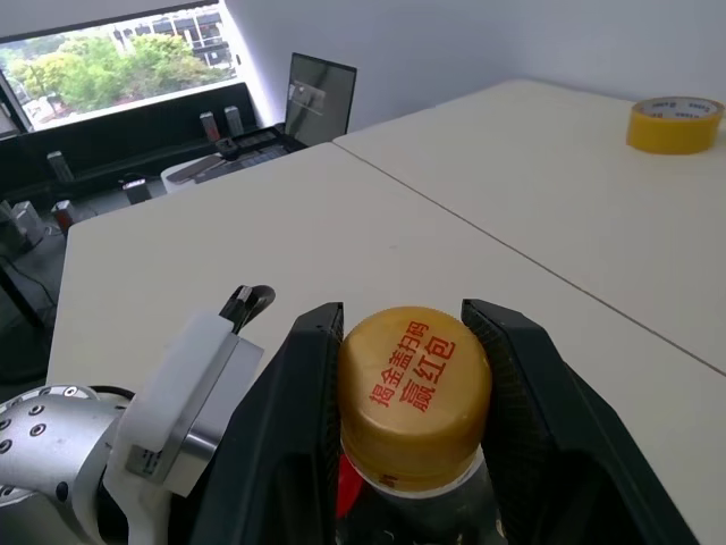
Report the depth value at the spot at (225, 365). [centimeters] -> 13.2 cm.
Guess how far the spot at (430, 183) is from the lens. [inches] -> 19.5 in.
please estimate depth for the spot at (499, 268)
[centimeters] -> 35.9 cm.
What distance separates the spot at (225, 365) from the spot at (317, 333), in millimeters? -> 65 mm.
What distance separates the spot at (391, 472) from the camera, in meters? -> 0.076 m.
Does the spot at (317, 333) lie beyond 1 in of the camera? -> Yes.
